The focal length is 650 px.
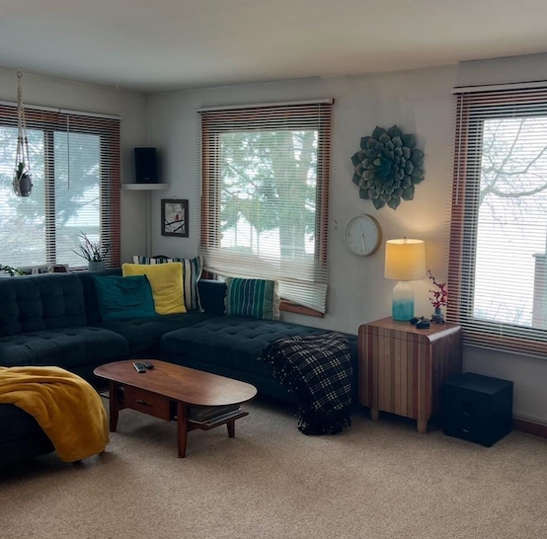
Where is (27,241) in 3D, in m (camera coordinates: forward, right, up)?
(5.50, -2.08, 0.24)

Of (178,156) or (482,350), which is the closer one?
(482,350)

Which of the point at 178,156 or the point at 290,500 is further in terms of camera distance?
the point at 178,156

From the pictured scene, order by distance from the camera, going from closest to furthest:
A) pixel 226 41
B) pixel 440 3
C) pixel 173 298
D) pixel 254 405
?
pixel 440 3
pixel 226 41
pixel 254 405
pixel 173 298

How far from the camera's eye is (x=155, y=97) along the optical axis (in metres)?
6.34

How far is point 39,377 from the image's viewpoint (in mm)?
3549

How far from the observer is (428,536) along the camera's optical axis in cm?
289

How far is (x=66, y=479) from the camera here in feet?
11.2

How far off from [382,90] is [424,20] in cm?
146

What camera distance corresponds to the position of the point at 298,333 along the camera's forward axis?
486 cm

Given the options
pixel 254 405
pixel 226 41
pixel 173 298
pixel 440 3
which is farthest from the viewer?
pixel 173 298

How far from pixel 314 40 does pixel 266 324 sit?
228cm

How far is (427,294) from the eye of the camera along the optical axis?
182 inches

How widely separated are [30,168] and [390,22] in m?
3.44

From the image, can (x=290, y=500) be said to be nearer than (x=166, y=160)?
Yes

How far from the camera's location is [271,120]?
214 inches

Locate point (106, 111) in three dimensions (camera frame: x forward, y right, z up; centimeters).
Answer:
(600, -155, 147)

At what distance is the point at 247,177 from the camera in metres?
5.69

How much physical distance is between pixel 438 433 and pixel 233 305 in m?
2.12

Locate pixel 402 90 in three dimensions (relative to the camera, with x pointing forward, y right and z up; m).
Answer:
(4.62, 0.93, 1.29)

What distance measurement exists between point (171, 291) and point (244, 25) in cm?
274

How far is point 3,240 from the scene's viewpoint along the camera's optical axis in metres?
5.33

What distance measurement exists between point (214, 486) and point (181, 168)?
142 inches
